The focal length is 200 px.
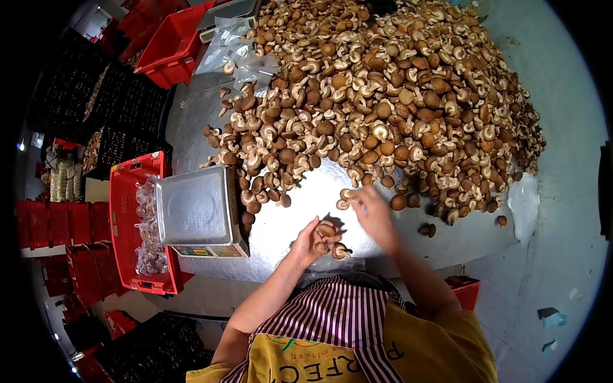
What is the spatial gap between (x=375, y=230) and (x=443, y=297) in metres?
0.220

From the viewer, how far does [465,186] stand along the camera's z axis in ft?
1.750

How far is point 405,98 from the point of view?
45.2cm

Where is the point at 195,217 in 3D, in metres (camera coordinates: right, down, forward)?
(-0.386, 0.085, 0.552)

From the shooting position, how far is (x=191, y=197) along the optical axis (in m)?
0.557

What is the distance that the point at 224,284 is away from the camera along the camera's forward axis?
1.419 metres

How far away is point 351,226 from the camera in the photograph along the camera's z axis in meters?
0.602

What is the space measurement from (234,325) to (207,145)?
24.96 inches

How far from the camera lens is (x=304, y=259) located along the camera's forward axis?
0.462m

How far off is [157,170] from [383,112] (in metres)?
1.057

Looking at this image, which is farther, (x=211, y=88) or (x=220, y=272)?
(x=211, y=88)

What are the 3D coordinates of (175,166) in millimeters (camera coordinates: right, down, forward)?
(-594, -105, 683)

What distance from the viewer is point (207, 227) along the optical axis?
21.50 inches

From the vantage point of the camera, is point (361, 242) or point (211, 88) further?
point (211, 88)

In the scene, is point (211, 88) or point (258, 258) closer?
point (258, 258)

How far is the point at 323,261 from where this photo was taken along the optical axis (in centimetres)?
54.5

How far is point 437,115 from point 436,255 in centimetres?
46.7

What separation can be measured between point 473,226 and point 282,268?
72.8cm

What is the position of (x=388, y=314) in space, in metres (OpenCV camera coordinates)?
(0.112, 0.186, 0.238)

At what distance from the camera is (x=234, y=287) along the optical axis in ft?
4.789

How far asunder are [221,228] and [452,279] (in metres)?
1.750
